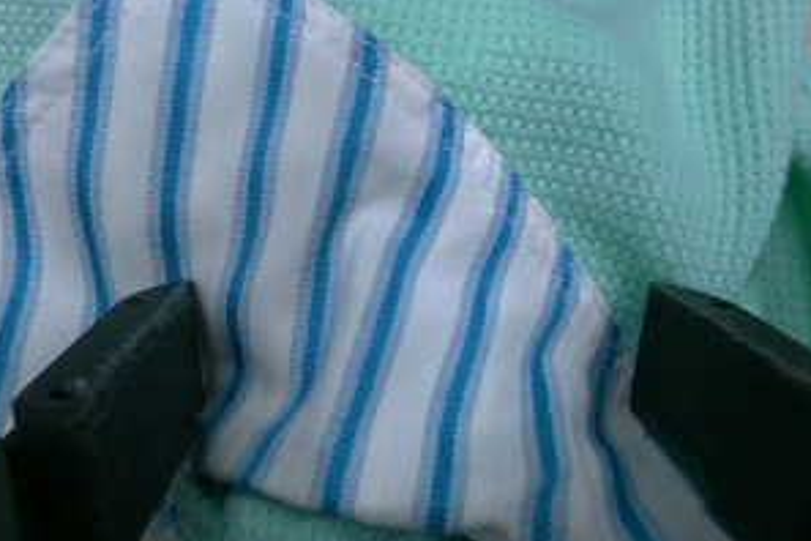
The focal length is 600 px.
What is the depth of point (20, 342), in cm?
9.2
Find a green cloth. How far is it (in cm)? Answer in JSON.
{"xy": [623, 64], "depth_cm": 8.9}
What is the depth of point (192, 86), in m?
0.088
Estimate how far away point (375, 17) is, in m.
0.090
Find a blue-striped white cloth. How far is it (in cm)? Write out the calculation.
Position in the image: (214, 146)
Edge pixels: (295, 503), (354, 26)
Apparent size = sqrt((354 - 295)**2 + (503 - 26)**2) = 481 px
Actual size ~ 7.0 cm
Depth = focal length * actual size / apparent size = 600 * 7.0 / 481 = 8.7 cm
